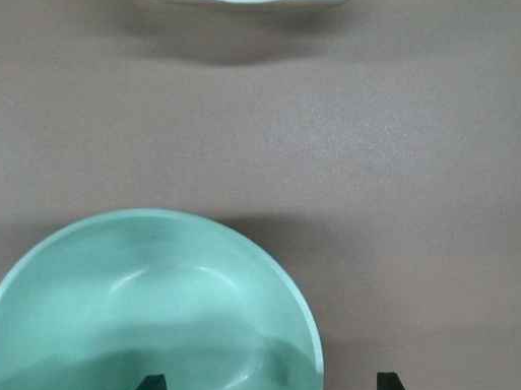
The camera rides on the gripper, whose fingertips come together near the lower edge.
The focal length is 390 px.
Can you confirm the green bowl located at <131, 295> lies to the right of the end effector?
no
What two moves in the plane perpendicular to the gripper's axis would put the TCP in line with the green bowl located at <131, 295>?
The gripper should go 71 millimetres to the left and 30 millimetres up.
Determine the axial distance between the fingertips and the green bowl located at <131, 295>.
33 millimetres along the approach axis.
